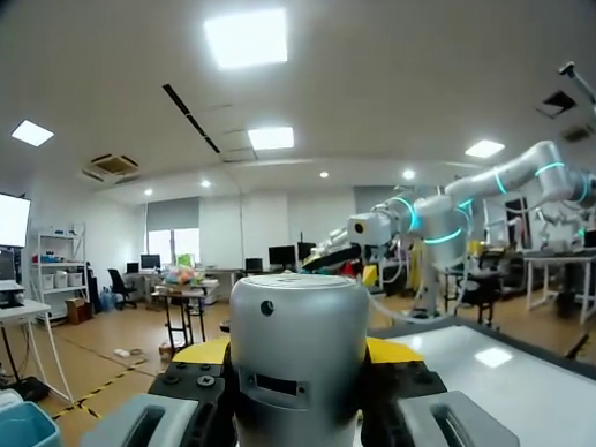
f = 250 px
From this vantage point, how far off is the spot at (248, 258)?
approx. 15.3 feet
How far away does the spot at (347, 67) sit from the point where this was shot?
approx. 6.2 feet
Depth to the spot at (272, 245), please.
approx. 16.7 feet
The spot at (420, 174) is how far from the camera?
approx. 15.7 feet
